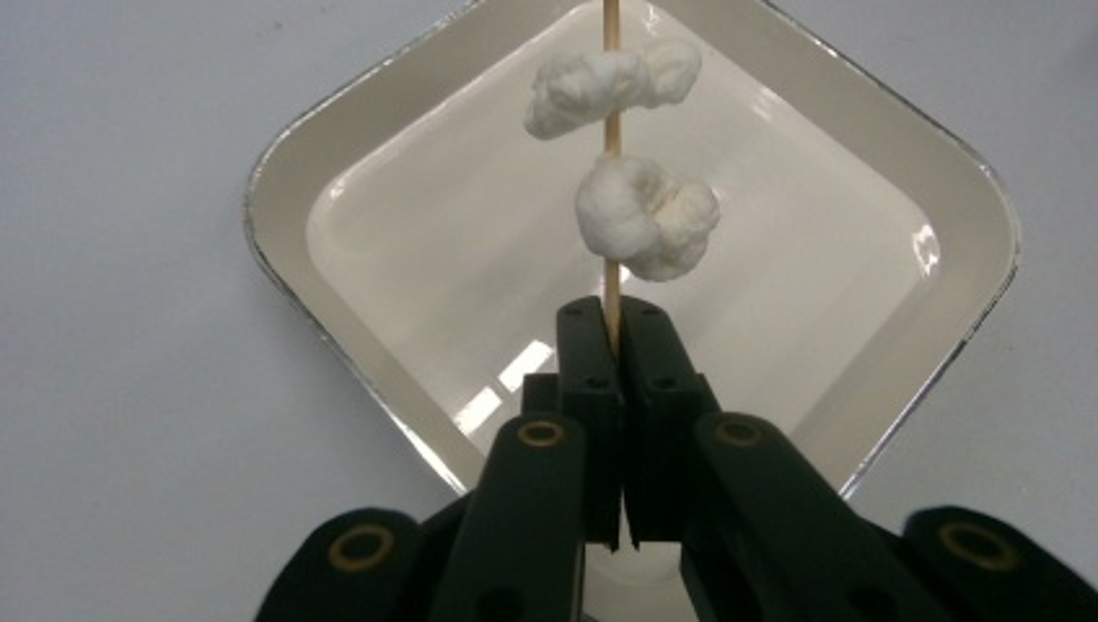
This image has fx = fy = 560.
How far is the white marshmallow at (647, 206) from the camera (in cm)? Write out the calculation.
Actual size ~ 1.6 cm
Endpoints: (621, 262), (665, 171)
Apparent size = sqrt((665 - 621)**2 + (262 - 171)**2) = 101 px
Distance = focal length * actual size / apparent size = 560 * 1.6 / 101 = 8.9 cm
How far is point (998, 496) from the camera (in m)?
0.133
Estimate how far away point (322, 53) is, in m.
0.170
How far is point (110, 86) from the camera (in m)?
0.163
